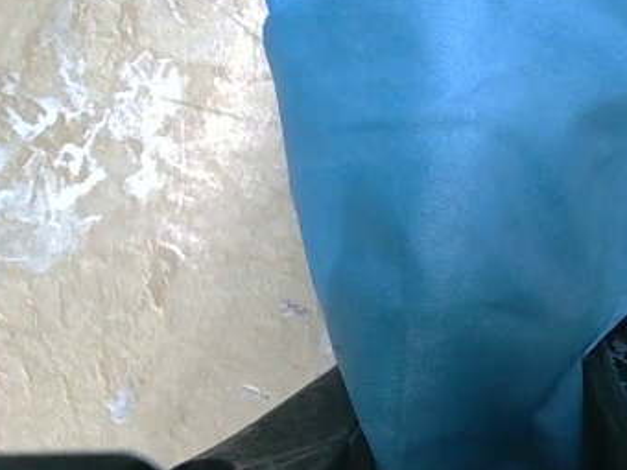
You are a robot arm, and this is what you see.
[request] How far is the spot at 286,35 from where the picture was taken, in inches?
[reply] Around 3.8 inches.
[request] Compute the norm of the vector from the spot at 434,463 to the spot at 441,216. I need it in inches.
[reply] It's about 1.1 inches.
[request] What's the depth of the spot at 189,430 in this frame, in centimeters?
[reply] Close to 18.8 centimeters.
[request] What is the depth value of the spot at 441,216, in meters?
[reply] Approximately 0.083 meters.
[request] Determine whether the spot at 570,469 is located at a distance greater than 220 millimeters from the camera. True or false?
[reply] false
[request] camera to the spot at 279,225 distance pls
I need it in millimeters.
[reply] Looks like 173 millimeters.
